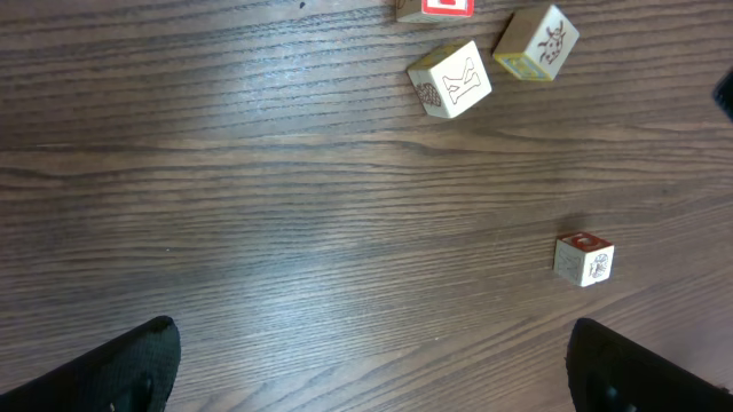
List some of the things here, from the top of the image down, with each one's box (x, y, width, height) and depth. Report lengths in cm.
white wooden block: [494, 5, 86, 76], 20.6 cm
white wooden block: [408, 40, 83, 78], 19.5 cm
white wooden block: [554, 232, 60, 55], 28.1 cm

